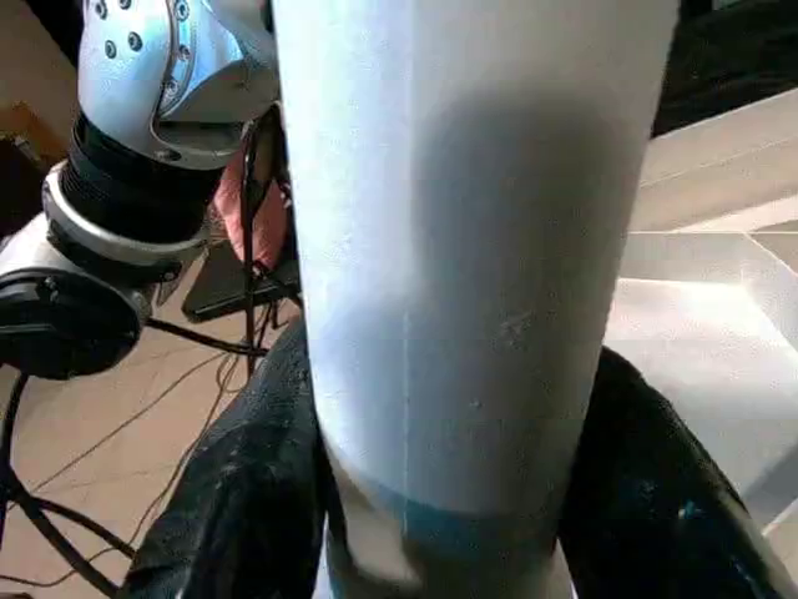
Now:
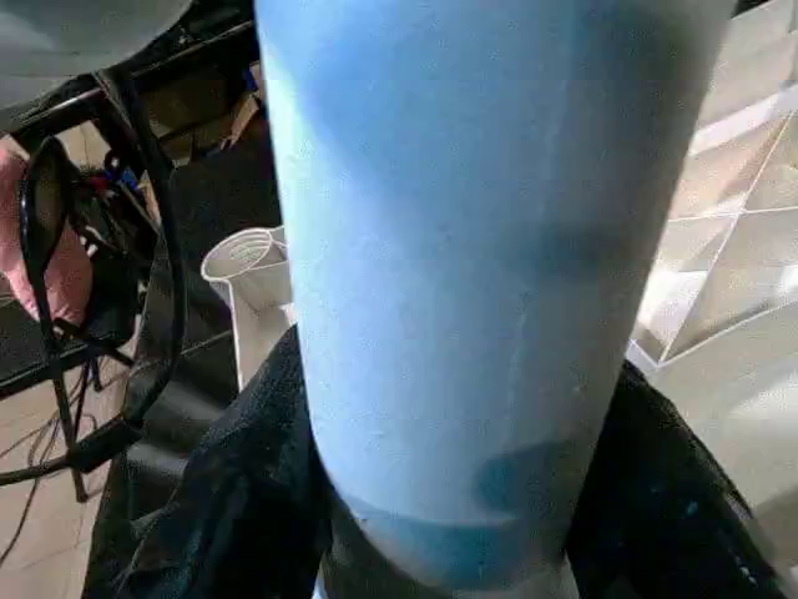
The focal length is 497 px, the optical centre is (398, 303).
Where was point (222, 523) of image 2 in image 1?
on the gripper
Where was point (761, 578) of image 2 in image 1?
on the gripper
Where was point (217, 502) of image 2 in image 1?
on the gripper
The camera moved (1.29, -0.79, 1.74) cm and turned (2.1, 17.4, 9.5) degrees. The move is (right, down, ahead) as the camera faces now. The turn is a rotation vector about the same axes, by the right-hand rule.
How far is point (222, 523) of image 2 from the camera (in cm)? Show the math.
Same point in image 1: it moves with the camera, so can't triangulate
Depth ≈ 5.6 cm
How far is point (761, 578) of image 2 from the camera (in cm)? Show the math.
Same point in image 1: it moves with the camera, so can't triangulate
Depth ≈ 4.9 cm
